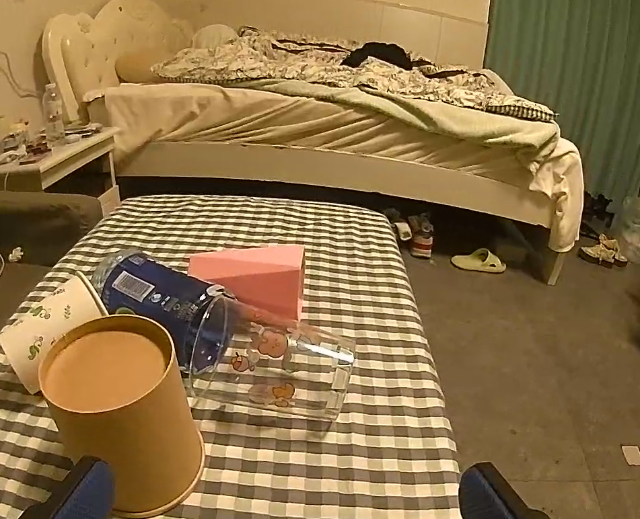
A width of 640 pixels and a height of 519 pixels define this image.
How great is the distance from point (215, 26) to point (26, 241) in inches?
63.74

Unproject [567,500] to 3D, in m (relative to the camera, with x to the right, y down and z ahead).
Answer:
(0.595, 0.515, 0.710)

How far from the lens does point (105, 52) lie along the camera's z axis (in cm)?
150.0

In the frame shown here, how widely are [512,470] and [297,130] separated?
4.046ft

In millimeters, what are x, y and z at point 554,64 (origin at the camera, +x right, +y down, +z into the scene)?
(1746, -1554, 2498)

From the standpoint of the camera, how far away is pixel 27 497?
0.567 ft

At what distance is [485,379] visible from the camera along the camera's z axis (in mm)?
1052

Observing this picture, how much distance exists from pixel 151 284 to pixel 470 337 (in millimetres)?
1123

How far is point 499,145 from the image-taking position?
1.352m

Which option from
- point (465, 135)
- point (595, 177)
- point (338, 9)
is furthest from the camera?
point (595, 177)

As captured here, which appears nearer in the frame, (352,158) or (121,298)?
(121,298)

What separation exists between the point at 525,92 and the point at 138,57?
2535 mm

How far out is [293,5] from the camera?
2433mm

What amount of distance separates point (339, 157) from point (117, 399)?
4.429 ft

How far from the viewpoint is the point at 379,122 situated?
138.8 centimetres

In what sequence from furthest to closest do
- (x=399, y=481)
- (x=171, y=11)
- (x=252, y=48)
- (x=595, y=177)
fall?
(x=595, y=177)
(x=171, y=11)
(x=252, y=48)
(x=399, y=481)

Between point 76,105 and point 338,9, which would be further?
point 338,9

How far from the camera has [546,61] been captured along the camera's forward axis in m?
2.499

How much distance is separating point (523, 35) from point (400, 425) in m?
3.164

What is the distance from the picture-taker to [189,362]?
0.254 meters

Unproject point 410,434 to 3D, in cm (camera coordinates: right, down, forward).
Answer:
(6.4, 11.7, 26.0)

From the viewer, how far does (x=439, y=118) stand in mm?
1345

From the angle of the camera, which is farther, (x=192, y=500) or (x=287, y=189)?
(x=287, y=189)
